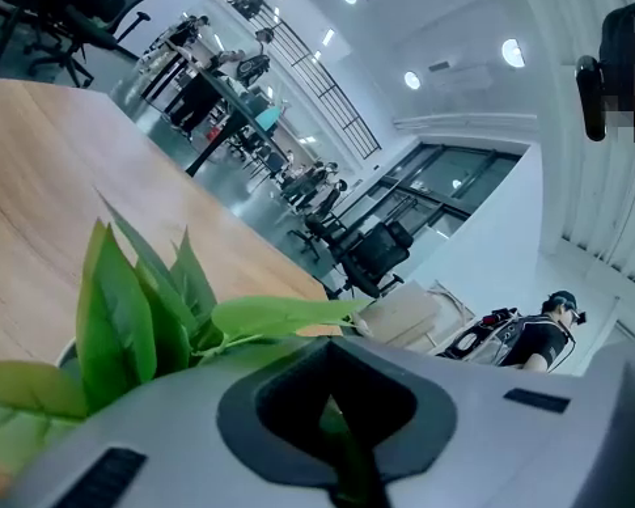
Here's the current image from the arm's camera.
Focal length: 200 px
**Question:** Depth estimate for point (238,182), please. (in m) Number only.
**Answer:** 2.950

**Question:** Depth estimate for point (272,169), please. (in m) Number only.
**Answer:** 3.761

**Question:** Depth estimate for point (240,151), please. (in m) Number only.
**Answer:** 4.057

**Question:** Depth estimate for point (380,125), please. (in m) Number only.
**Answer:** 5.446

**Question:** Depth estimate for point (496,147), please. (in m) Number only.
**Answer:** 3.024

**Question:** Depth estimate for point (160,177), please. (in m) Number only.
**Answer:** 0.372

